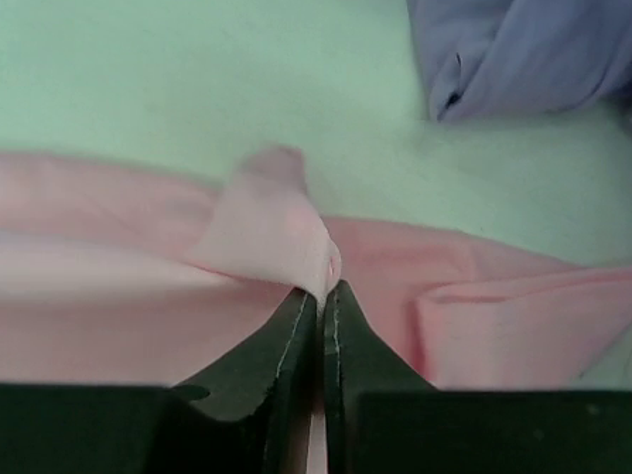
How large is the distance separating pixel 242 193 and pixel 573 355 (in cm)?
20.6

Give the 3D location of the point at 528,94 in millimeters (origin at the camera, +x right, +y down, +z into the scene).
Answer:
(115, -78, 294)

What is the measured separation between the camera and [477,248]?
0.315 metres

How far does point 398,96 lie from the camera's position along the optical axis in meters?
0.336

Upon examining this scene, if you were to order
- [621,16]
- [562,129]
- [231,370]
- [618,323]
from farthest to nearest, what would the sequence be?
1. [562,129]
2. [618,323]
3. [621,16]
4. [231,370]

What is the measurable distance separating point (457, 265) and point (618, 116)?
14.7cm

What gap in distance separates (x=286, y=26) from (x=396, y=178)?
0.119m

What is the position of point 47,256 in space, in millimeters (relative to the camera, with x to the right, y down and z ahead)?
(-141, 10, 297)

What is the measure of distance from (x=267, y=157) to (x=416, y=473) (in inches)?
11.81

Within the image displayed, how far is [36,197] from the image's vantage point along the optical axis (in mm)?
307

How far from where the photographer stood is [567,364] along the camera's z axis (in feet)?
0.984

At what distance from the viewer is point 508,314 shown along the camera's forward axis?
30.2cm

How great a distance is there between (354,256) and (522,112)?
0.418ft

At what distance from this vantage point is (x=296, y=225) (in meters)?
0.297

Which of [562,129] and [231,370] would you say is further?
[562,129]

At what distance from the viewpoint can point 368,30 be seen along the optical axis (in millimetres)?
345

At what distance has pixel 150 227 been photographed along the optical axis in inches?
12.08

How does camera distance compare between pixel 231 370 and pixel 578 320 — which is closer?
pixel 231 370

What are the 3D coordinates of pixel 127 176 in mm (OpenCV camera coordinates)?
(-105, -34, 314)

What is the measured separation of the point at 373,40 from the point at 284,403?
311 mm

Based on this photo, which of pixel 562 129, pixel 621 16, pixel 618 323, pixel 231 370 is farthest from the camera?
pixel 562 129

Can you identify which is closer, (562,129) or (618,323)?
(618,323)

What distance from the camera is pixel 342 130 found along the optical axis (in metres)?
0.330
